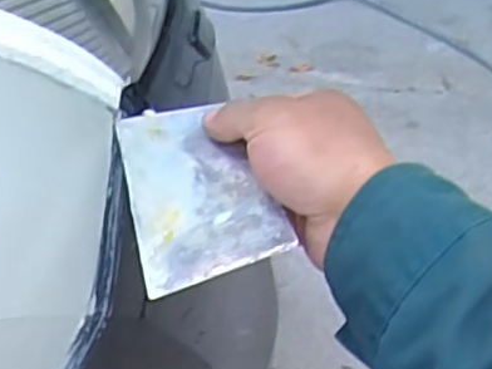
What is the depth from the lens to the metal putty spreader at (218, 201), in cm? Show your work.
Opposite edges: (147, 111), (210, 280)
Real span across the line of sight ≈ 9.6 cm
Span in the image = √((210 - 147)² + (280 - 111)²) = 180 px
Focal length ≈ 720 px
Depth = focal length · real span / span in the image = 720 · 9.6 / 180 = 38.4 cm
